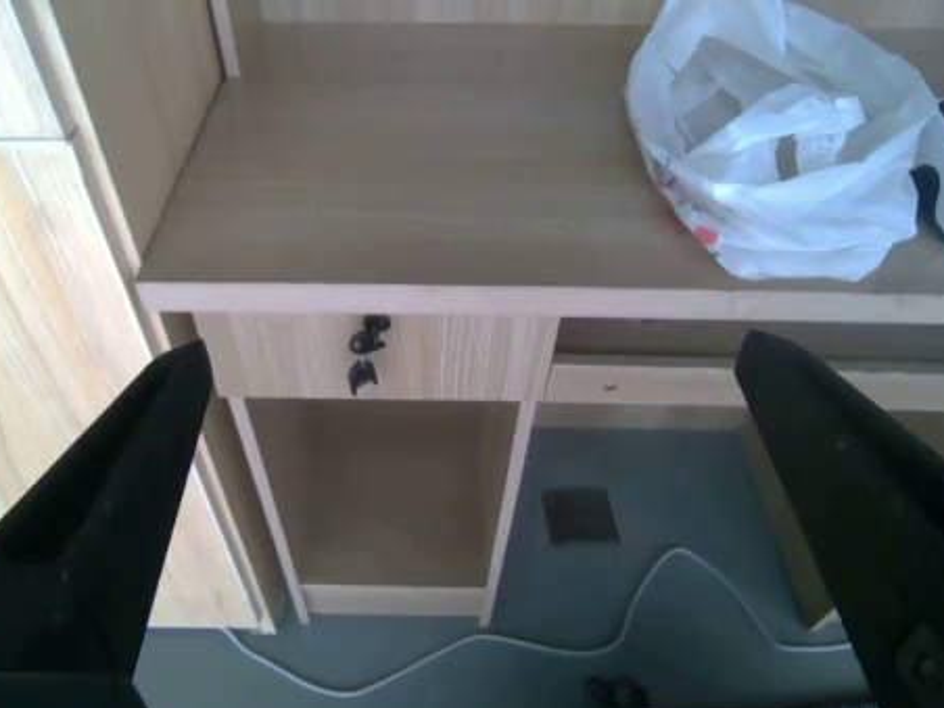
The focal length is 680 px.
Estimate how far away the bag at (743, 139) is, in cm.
49.1
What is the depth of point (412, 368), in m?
0.587
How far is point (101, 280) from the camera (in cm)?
49.8
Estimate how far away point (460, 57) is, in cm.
72.9
